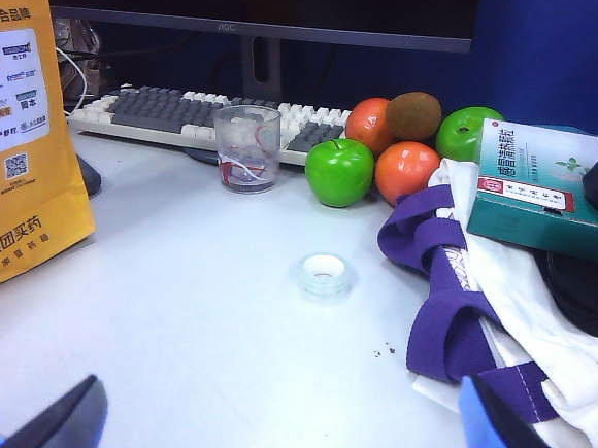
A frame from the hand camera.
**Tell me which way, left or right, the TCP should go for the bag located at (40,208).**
left

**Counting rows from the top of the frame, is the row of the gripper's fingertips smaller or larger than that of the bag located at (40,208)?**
larger

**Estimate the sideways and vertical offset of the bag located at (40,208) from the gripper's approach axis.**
left by 24.5 cm, down by 13.8 cm

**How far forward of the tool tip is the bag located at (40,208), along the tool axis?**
27.6 cm

